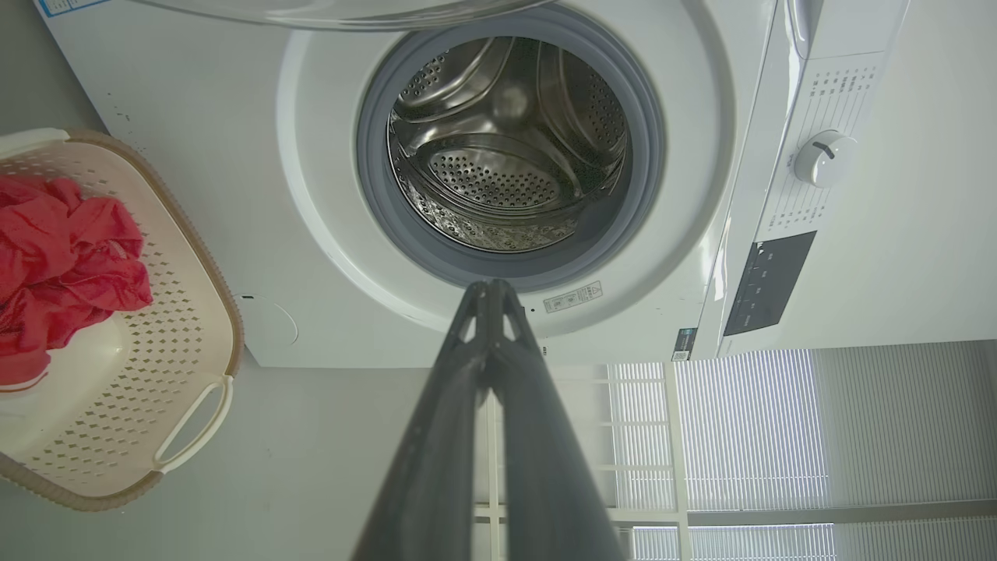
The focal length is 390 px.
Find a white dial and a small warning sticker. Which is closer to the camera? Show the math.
White dial: at (822, 158), depth ≈ 38.5 cm
Small warning sticker: at (590, 291), depth ≈ 53.0 cm
Compare the depths: 38.5 < 53.0
Closer: white dial
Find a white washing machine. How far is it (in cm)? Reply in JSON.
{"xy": [320, 118], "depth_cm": 42.0}
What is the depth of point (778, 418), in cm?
179.7
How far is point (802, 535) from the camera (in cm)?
166.6
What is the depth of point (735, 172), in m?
0.407
